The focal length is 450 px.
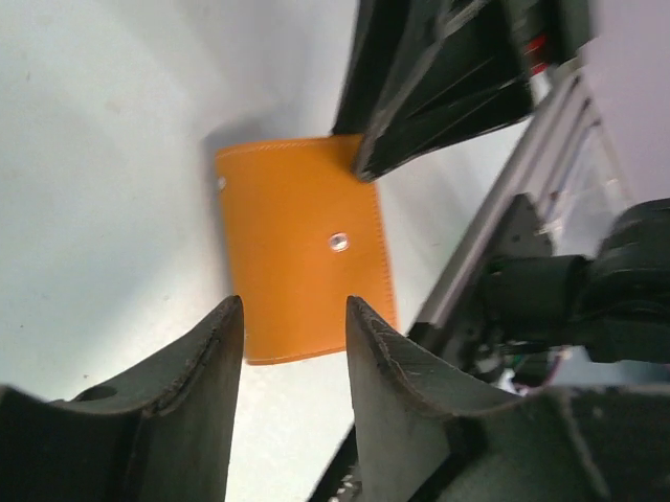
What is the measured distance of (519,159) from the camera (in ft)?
1.379

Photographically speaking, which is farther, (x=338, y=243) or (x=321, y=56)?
(x=321, y=56)

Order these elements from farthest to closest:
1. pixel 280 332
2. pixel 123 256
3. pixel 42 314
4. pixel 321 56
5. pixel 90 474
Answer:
pixel 321 56, pixel 280 332, pixel 123 256, pixel 42 314, pixel 90 474

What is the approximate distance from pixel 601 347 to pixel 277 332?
205mm

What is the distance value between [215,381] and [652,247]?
0.881 ft

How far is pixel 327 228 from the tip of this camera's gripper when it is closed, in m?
0.076

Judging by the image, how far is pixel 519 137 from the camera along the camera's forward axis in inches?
16.78

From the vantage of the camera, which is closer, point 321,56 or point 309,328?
point 309,328

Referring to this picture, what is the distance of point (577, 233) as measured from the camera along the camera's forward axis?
47.9 centimetres

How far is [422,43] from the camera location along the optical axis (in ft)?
0.526

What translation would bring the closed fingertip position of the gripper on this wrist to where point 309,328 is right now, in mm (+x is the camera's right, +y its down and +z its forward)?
(1, 19, 65)

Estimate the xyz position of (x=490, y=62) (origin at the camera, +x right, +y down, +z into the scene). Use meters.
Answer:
(0.060, -0.074, 0.180)

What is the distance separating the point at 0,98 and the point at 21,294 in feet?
0.251

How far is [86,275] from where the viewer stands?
178 mm

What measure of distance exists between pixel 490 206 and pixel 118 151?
294mm

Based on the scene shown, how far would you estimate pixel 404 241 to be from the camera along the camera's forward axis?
0.310 m

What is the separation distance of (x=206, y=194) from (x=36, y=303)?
0.291 feet

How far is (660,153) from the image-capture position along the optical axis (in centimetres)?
54.1

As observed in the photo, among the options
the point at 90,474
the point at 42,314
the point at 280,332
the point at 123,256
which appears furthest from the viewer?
the point at 280,332

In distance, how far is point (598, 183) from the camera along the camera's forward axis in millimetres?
523

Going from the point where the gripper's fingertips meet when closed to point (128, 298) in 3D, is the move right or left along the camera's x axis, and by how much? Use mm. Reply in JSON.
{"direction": "left", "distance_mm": 76}

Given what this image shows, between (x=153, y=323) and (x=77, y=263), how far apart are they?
1.62 inches

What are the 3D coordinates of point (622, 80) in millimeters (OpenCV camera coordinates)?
(307, -184, 507)

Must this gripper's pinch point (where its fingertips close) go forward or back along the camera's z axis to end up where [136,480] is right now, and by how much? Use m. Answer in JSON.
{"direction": "back", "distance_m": 0.094}

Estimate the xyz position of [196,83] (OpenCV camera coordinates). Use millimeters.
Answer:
(-69, -84, 218)

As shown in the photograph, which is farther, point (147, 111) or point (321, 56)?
point (321, 56)

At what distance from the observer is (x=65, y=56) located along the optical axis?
180 millimetres
